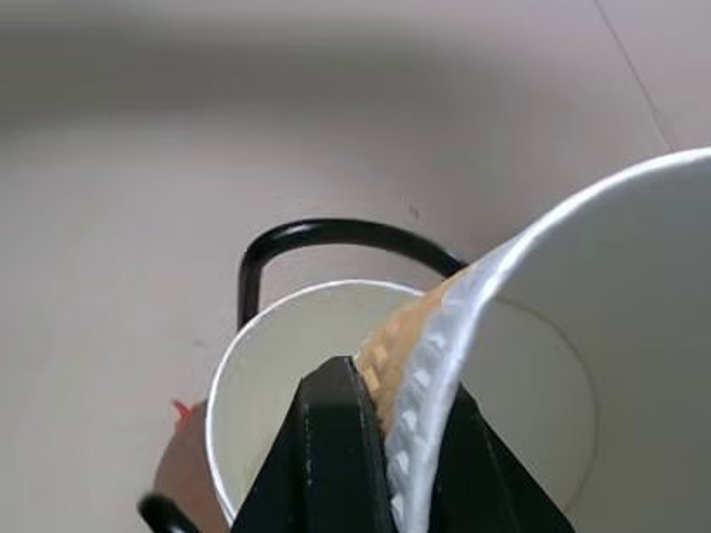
In terms of distance from the camera, by what margin does the point at (x=440, y=217) exceed the point at (x=94, y=367) in mm? Format: JSON
=> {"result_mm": 66}
I want to know how far the point at (x=360, y=459) is from the camera. Measure in mm. Format: JSON
=> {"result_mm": 66}
Tell me if the point at (x=390, y=488) is nearer to the camera than 27 mm. Format: JSON
=> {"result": false}
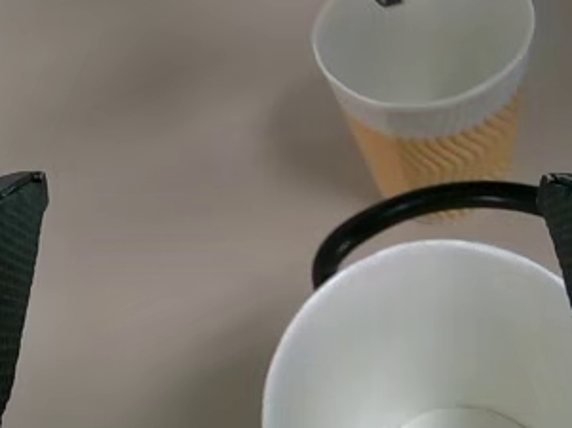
In terms of distance from the camera, by what margin does the point at (x=515, y=35) exceed the point at (x=303, y=369) in mm? Format: JSON
=> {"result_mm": 52}
I want to know how far the point at (x=413, y=366) is from the camera. Measure in mm. Format: JSON
=> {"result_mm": 233}
Tell me if the point at (x=468, y=145) is nearer to the camera than 600 mm. Format: JSON
=> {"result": true}
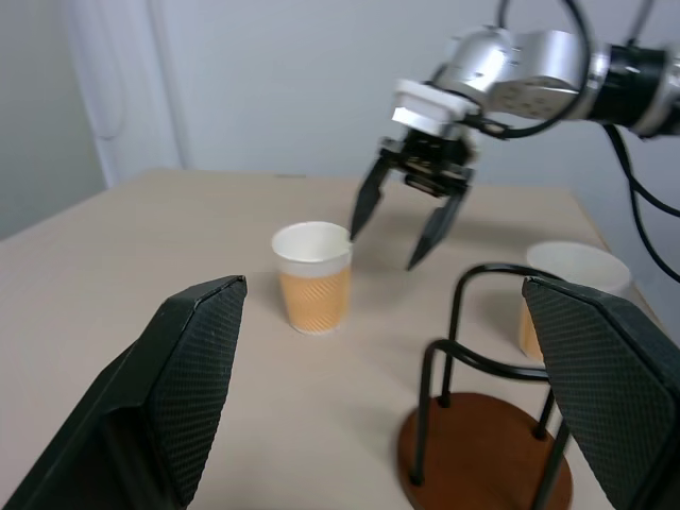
In terms of distance from the camera, by what margin does the point at (x=167, y=41) exceed the point at (x=283, y=236) in mm? Format: JSON
=> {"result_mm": 487}
I want to know how far the point at (x=224, y=364) is from the camera. Measure in mm. Format: JSON
=> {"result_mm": 87}
Tell me if the point at (x=581, y=96) is nearer to the camera than 700 mm. Format: JSON
=> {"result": true}
